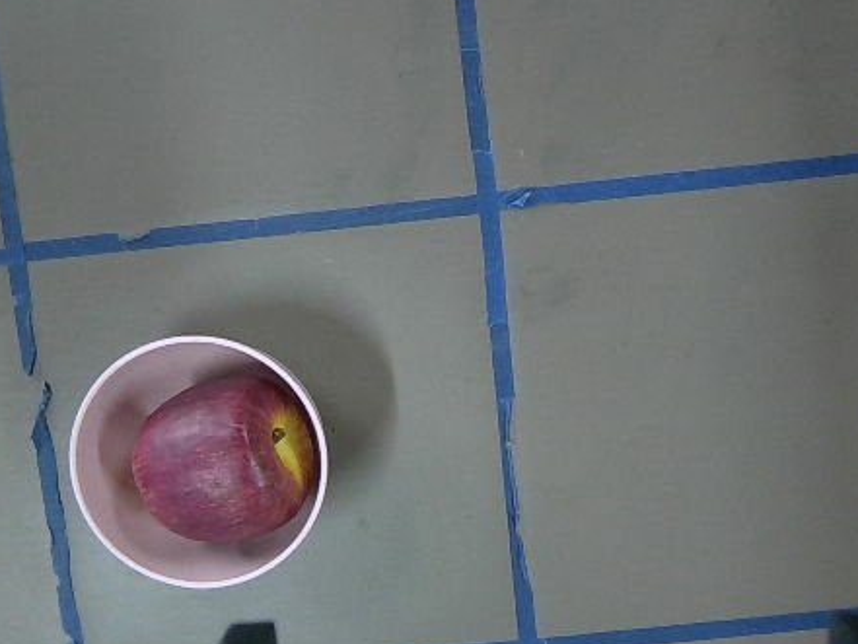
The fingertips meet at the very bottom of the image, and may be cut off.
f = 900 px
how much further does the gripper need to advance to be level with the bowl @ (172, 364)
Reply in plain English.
Depth-wise, along the approach, the bowl lies in front of the fingers by 290 mm.

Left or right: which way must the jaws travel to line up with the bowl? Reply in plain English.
To reach the bowl, the hand has to go left.

